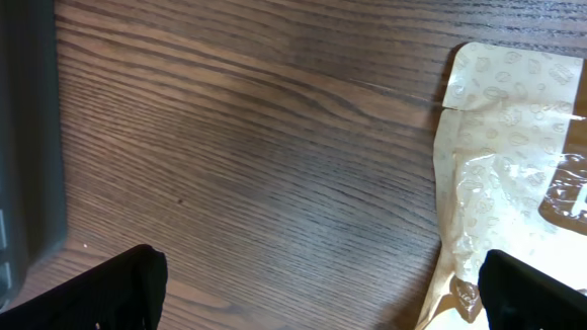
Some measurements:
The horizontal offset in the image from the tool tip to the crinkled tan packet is 0.096 m right.
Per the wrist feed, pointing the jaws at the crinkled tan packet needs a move up.
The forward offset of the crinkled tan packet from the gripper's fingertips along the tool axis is 0.059 m.
